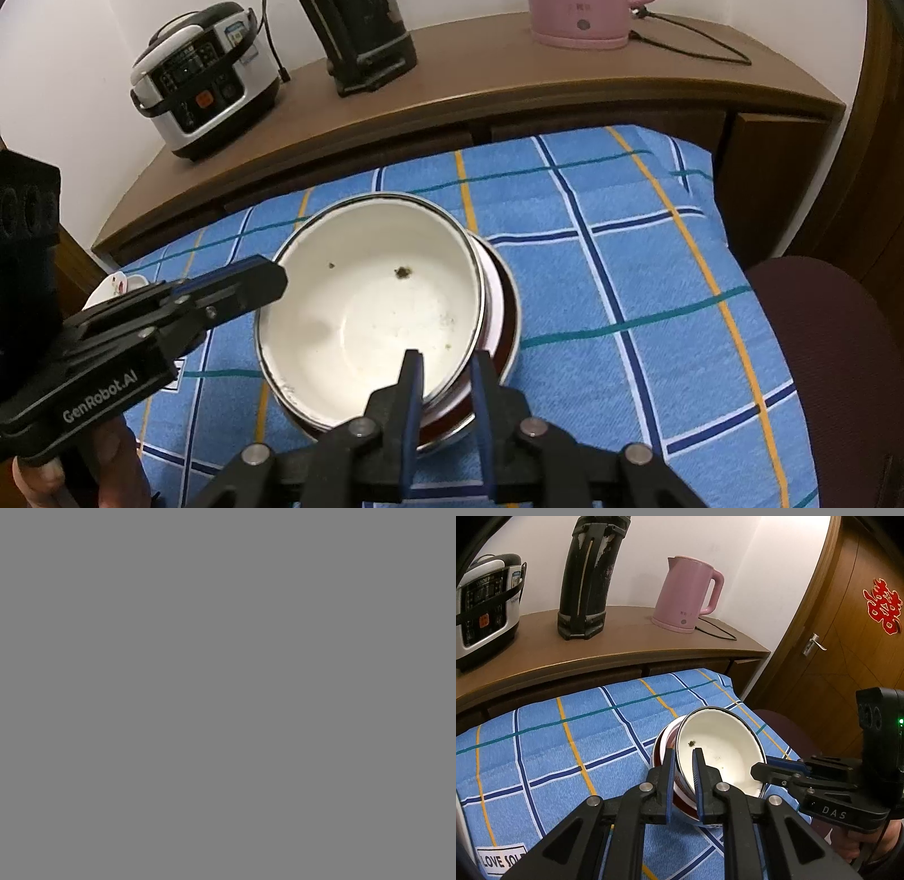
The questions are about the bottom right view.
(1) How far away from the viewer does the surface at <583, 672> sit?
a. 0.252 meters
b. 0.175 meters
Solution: a.
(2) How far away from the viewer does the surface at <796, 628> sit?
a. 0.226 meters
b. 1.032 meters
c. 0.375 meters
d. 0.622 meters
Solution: d.
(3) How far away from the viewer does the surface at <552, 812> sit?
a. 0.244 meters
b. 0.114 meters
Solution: b.
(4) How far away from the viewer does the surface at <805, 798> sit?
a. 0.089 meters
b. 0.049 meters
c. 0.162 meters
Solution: a.
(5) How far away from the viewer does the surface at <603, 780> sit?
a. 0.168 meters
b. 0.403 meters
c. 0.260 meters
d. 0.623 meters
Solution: a.
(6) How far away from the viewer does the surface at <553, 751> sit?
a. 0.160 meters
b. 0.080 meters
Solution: a.
